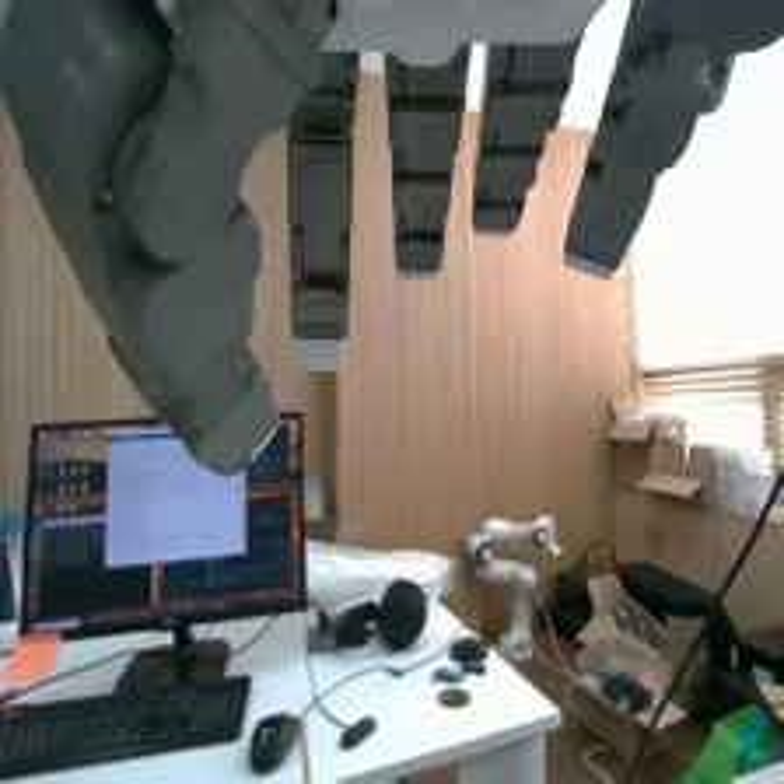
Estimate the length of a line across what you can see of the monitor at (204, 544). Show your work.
Real size ≈ 53.0 cm
Edge pixels: (26, 544), (302, 544)
Size in pixels = 302 - 26 = 276 px
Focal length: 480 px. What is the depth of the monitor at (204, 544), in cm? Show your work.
Depth = focal length * real size / size in pixels = 480 * 53.0 / 276 = 92.2 cm
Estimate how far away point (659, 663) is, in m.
1.941
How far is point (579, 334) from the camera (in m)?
3.176
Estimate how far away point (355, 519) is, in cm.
255.8
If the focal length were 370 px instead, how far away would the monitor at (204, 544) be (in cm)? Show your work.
Depth = focal length * real size / size in pixels = 370 * 53.0 / 276 = 71.1 cm
